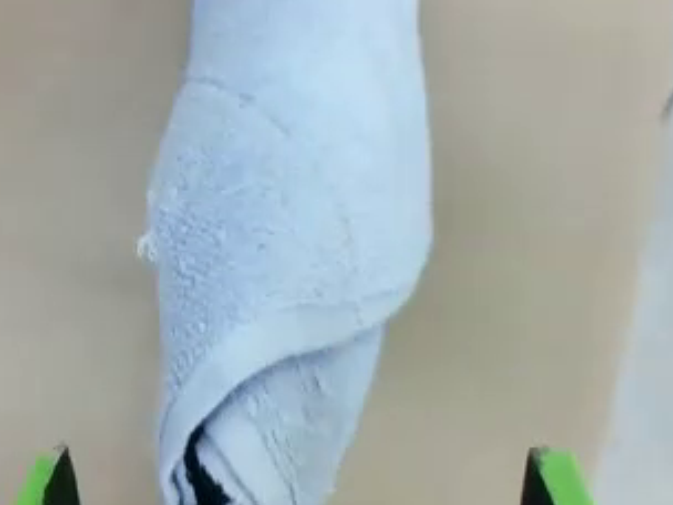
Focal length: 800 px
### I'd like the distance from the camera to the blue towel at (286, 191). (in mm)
191 mm

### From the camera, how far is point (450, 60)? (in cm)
31.1 cm

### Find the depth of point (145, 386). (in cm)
31.9 cm

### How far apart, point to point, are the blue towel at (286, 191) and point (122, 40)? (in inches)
5.7 in

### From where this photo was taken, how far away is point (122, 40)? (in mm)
299 mm

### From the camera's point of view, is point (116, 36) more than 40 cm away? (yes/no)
no

